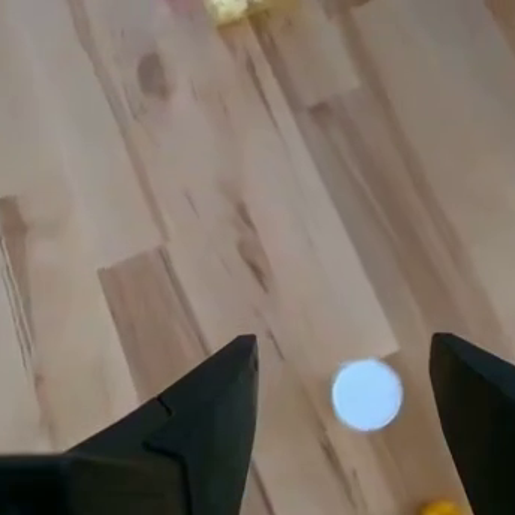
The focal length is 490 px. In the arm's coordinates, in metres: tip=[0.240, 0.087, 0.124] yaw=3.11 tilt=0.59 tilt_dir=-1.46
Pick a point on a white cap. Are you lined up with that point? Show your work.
White cap: pixel (367, 386)
Spot straight below the gripper: (353, 364)
Error right in the image ≈ 0.005 m
Error up in the image ≈ -0.008 m
Image right, in the arm's axes = (cos(yaw), sin(yaw)) = (cos(3.11), sin(3.11)) = (-1.000, 0.032)
Image up, in the arm's axes = (-sin(yaw), cos(yaw)) = (-0.032, -1.000)
Move = error right · image right + error up · image up = 0.005 · (-1.000, 0.032) + (-0.008) · (-0.032, -1.000) = (-0.005, 0.008) m
Target = tip + move = (0.240, 0.087) + (-0.005, 0.008) = (0.235, 0.095) m
Length of the move = √((-0.005)² + 0.008²) = 0.009 m
Lined up (within 0.02 m)? 0.009 < 0.02, so yes
